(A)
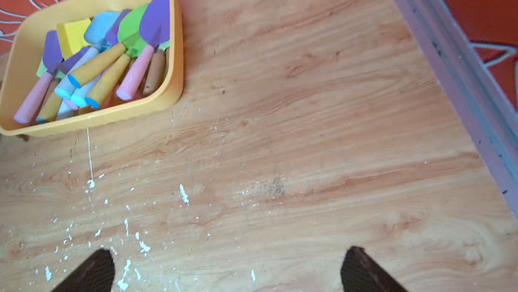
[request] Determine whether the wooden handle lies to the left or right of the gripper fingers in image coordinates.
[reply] Left
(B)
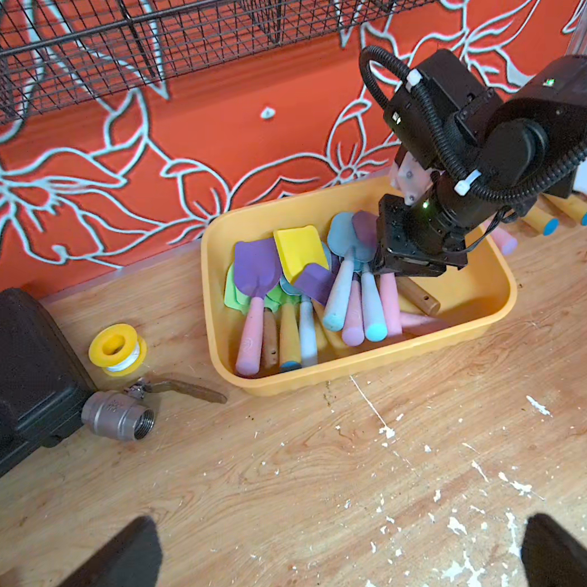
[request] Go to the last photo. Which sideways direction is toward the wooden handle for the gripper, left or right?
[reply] Right
